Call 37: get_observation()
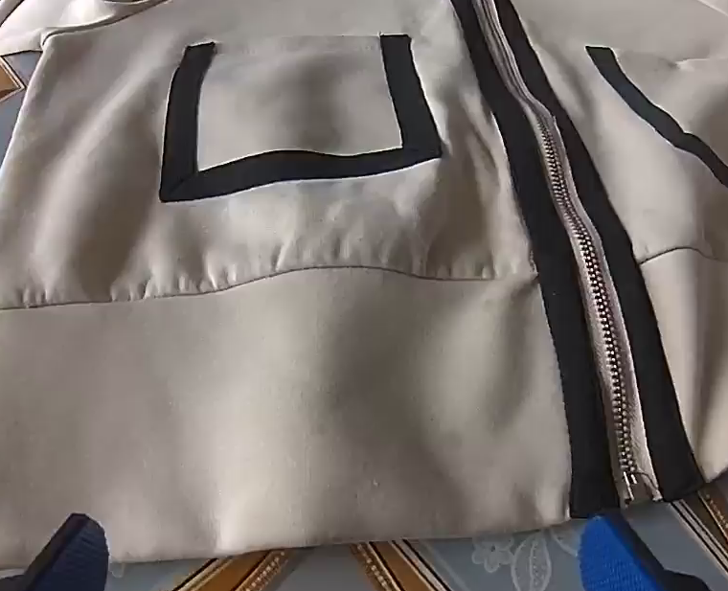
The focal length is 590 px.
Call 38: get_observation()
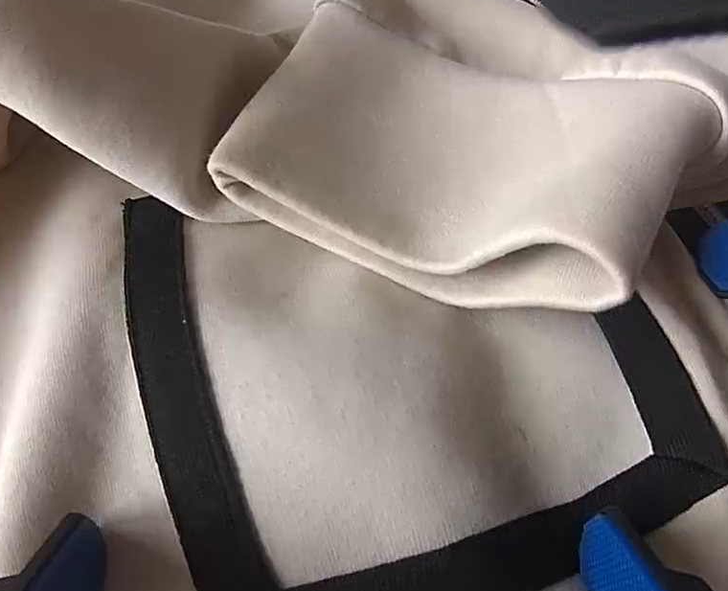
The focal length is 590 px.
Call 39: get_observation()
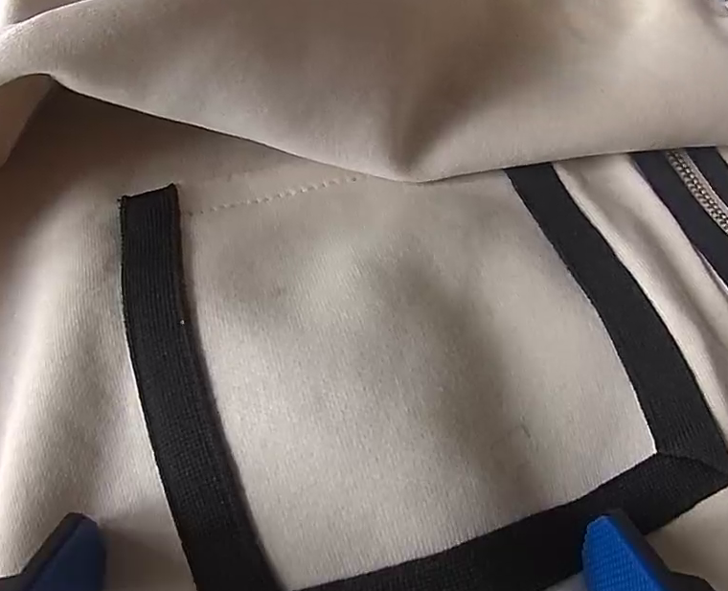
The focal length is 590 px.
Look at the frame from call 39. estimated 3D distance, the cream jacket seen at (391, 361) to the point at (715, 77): 15.1 cm
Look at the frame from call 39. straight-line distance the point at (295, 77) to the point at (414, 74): 3.2 cm
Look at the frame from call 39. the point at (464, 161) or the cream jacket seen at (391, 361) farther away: the point at (464, 161)
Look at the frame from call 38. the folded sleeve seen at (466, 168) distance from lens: 13.8 cm
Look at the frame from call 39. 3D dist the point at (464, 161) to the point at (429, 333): 5.5 cm
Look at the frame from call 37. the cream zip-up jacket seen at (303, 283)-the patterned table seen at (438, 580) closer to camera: the patterned table
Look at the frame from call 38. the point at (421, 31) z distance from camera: 16.6 cm
